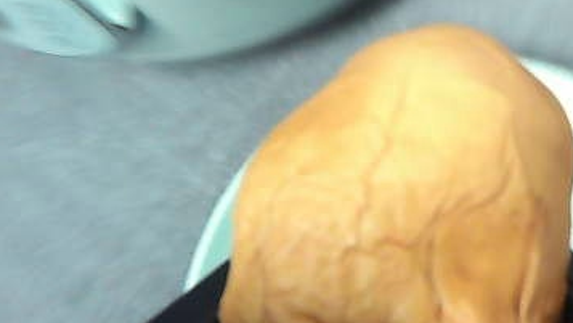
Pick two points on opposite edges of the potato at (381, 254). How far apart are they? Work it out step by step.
Actual size ~ 4.5 cm
Edge pixels: (234, 253), (568, 257)
Apparent size = sqrt((568 - 234)**2 + (257 - 253)**2) = 334 px
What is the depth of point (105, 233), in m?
0.303
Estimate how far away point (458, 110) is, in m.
0.098
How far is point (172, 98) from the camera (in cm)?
31.7
